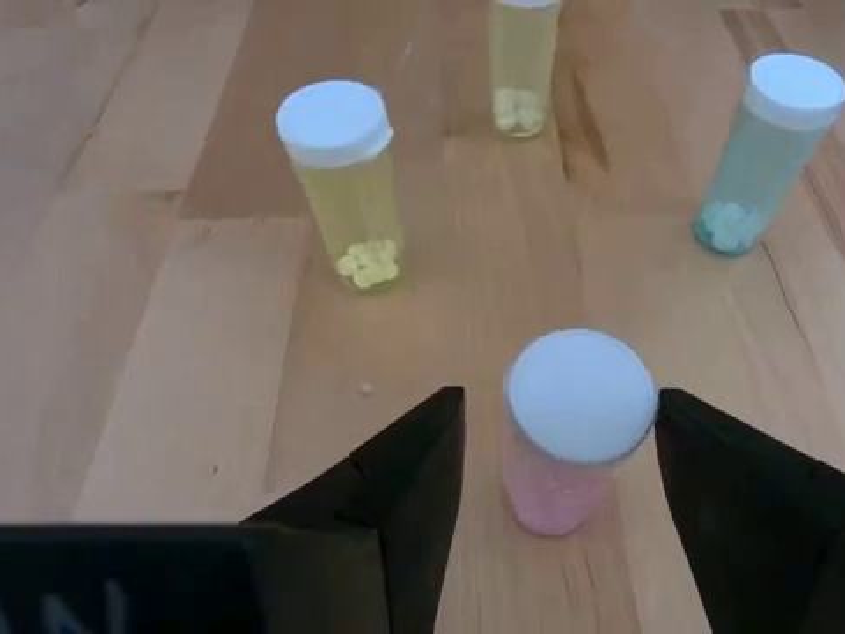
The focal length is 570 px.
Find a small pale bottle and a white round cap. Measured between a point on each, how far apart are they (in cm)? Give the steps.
Small pale bottle: pixel (794, 97), depth ≈ 15.0 cm
White round cap: pixel (583, 398), depth ≈ 9.9 cm
Offset across the image ≈ 9.6 cm
Depth offset = 15.0 − 9.9 = 5.1 cm
Straight-line distance = √(offset across the image² + depth offset²) = √(9.6² + 5.1²) = 10.9 cm
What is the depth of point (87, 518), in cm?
14.4
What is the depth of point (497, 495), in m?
0.151
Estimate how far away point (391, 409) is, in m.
0.163
